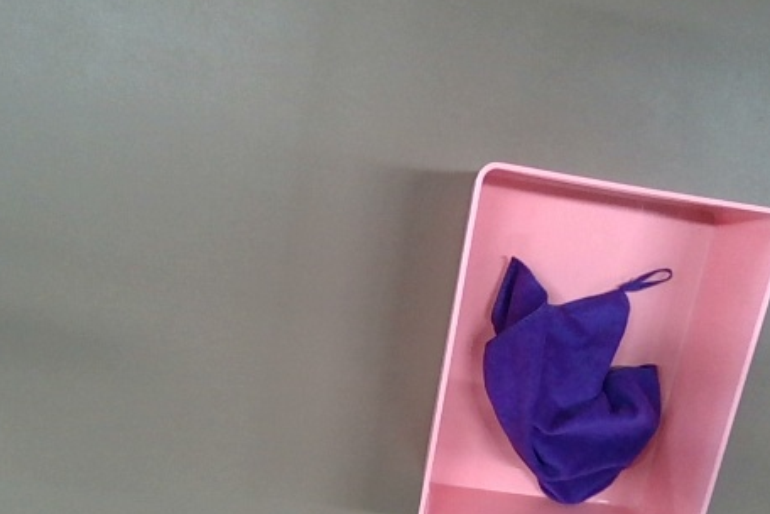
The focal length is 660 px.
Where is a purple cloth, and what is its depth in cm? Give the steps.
Position in the image: (580, 416)
Endpoints: (562, 501), (579, 300)
Apparent size = √((579 − 562)² + (501 − 300)²) = 202 px
Actual size ≈ 19.2 cm
Distance from the camera = focal length × actual size / apparent size = 660 × 19.2 / 202 = 62.7 cm
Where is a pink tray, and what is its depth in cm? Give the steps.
Position in the image: (588, 234)
Endpoints: (447, 352), (736, 402)
Apparent size = √((736 − 447)² + (402 − 352)²) = 293 px
Actual size ≈ 24.8 cm
Distance from the camera = focal length × actual size / apparent size = 660 × 24.8 / 293 = 55.9 cm
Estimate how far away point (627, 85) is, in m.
0.55
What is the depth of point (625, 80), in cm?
55.0
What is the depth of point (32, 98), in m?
0.54
